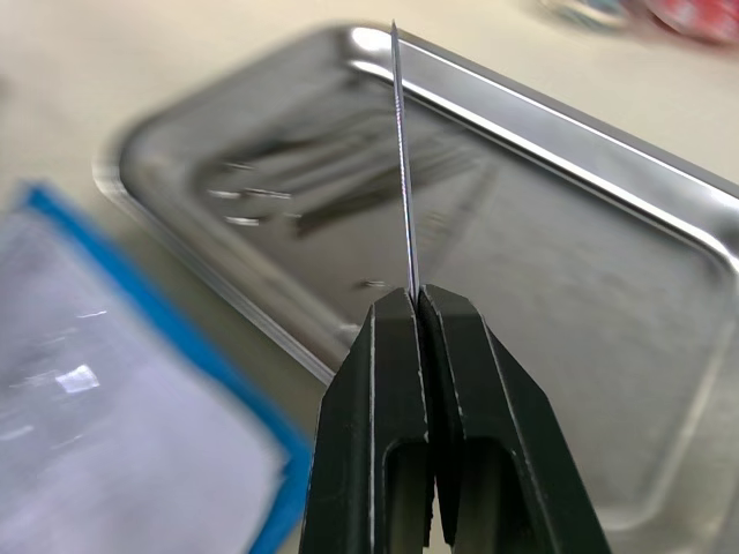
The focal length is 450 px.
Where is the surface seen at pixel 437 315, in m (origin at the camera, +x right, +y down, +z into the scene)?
(0.011, 0.008, 0.076)

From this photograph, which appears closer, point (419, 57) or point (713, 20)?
point (419, 57)

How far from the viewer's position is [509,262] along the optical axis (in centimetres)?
23.3

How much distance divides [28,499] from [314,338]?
0.11m

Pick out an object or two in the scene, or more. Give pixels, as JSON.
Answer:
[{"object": "thin straight probe", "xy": [402, 149]}]

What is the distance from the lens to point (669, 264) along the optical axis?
24.0cm

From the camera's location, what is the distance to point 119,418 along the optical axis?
6.22 inches

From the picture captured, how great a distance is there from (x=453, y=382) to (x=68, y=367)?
162mm

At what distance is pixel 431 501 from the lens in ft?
0.20

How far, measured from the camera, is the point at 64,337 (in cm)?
17.1

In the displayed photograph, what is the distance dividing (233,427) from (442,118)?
226 millimetres

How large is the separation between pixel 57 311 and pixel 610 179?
0.912ft

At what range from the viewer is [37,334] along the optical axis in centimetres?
17.2

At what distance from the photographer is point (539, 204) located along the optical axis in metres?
0.26

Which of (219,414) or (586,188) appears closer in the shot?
(219,414)

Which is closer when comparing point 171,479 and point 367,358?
point 367,358

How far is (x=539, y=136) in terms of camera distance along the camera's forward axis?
0.869 ft

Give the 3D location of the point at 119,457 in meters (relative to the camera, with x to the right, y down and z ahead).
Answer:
(-0.085, 0.063, 0.152)
